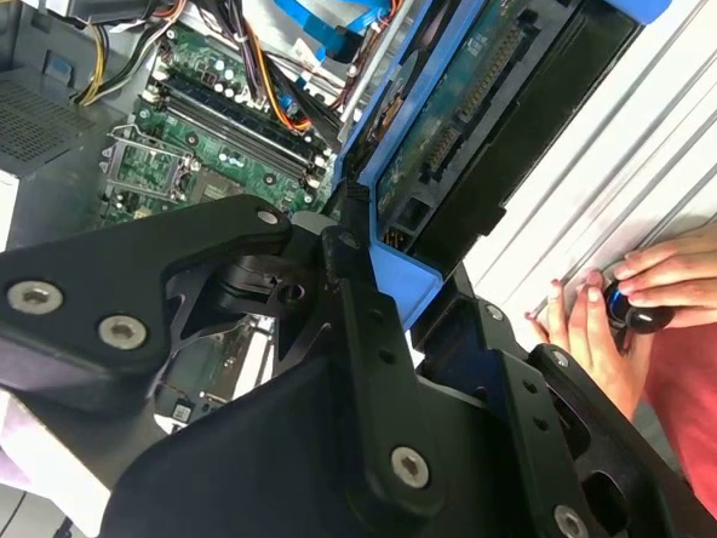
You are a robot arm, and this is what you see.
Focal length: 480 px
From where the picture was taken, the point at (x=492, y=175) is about 11.4cm away.
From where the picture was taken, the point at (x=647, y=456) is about 9.7cm away.
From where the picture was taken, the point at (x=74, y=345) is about 6.3cm away.
